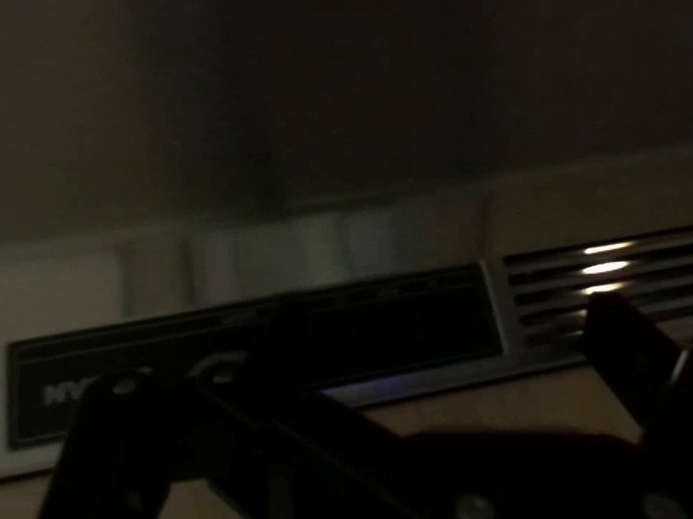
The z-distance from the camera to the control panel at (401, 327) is 0.165m.
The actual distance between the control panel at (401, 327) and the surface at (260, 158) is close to 0.067m.
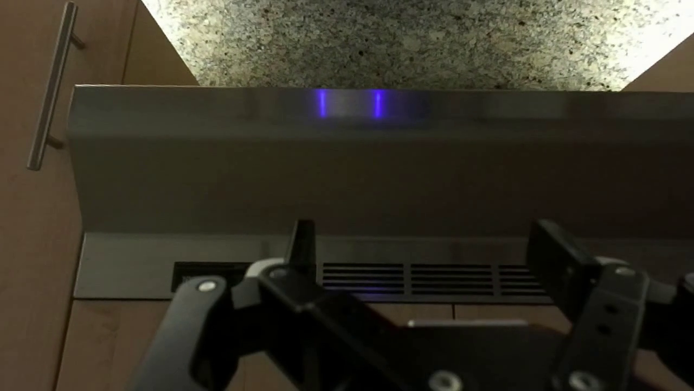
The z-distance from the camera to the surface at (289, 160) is 0.323m.
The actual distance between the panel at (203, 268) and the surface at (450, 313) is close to 0.254m.
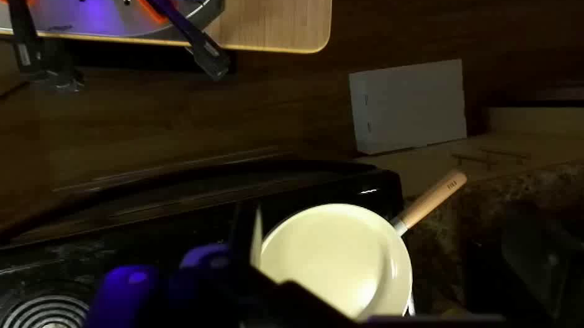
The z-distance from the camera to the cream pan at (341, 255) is 0.808m.
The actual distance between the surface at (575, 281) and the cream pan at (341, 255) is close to 0.699m.
